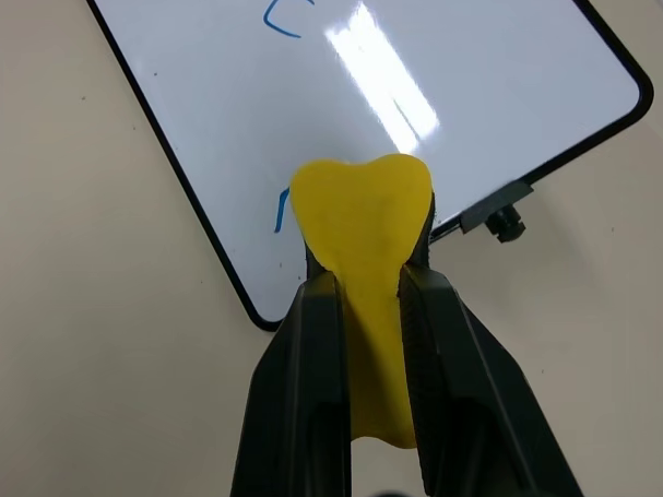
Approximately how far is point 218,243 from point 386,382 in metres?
0.141

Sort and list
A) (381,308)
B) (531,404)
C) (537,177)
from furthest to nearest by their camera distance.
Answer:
(537,177) > (381,308) > (531,404)

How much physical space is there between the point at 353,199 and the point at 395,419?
0.164 ft

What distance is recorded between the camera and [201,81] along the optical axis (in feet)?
0.725

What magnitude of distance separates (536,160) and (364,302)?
120 mm

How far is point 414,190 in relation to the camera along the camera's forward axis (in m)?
0.103

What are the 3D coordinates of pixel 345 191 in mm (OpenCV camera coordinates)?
(3, -14, 103)

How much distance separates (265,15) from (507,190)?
0.147m

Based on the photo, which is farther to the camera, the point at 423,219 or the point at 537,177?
the point at 537,177

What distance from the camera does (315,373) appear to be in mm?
65

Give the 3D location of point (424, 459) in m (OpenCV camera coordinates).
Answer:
(0.016, 0.037, 0.076)

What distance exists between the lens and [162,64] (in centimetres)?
22.4

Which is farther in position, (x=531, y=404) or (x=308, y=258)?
(x=308, y=258)

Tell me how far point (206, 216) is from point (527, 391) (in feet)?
0.588

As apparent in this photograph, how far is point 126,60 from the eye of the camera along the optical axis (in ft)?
0.739

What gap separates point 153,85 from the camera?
224 mm

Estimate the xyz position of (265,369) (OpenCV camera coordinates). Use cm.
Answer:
(-1.0, 1.9, 6.9)

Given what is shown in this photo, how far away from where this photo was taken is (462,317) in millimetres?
73

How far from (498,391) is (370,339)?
0.035m

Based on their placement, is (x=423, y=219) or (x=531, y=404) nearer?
(x=531, y=404)

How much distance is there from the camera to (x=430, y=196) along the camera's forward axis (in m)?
0.104

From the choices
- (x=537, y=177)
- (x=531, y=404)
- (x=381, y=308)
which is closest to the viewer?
(x=531, y=404)

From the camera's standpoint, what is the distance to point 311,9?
21.2 cm
